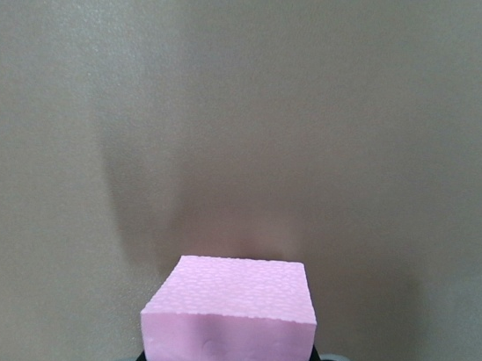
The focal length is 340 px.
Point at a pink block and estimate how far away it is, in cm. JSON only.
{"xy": [230, 324], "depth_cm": 11.4}
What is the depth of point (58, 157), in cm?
15.2
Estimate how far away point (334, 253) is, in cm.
17.6
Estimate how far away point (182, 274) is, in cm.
14.5
